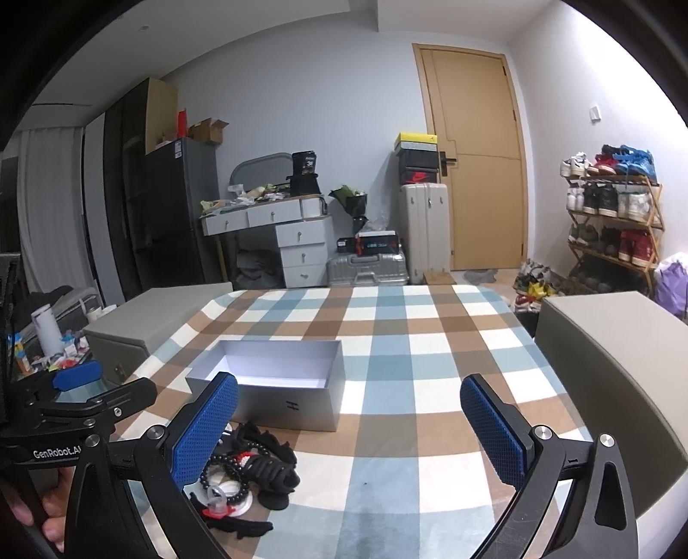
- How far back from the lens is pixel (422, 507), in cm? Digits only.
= 16.5
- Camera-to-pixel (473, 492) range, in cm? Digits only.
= 16.7
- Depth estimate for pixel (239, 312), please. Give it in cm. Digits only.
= 61.3
